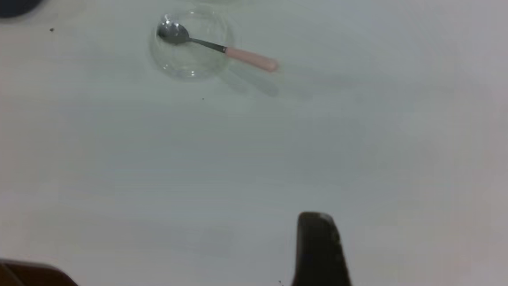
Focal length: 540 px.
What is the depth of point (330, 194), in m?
0.48
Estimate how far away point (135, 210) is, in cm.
47.7
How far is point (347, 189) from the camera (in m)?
0.48
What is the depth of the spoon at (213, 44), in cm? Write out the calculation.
Actual size ≈ 13.3 cm
Edges: (157, 28), (276, 62)
Size in pixels = √((276 - 157)² + (62 - 28)²) = 124 px
Distance from the camera = focal length × actual size / size in pixels = 540 × 13.3 / 124 = 57.9 cm
